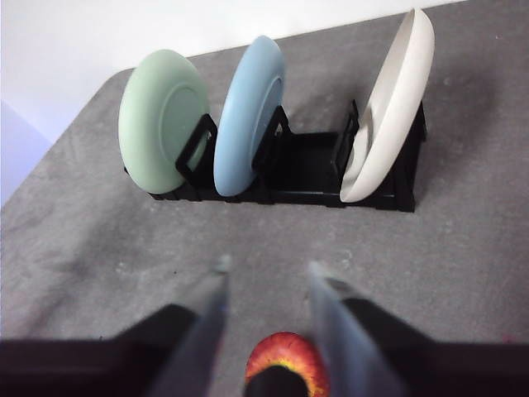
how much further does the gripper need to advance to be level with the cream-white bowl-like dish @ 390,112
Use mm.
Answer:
180 millimeters
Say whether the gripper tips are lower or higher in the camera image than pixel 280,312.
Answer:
Higher
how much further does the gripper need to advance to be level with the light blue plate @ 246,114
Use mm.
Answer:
264 millimeters
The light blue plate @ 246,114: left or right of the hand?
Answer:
Left
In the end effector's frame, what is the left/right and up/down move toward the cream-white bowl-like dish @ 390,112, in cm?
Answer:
Right by 9 centimeters, up by 3 centimeters
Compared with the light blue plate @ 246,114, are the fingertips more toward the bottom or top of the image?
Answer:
Bottom
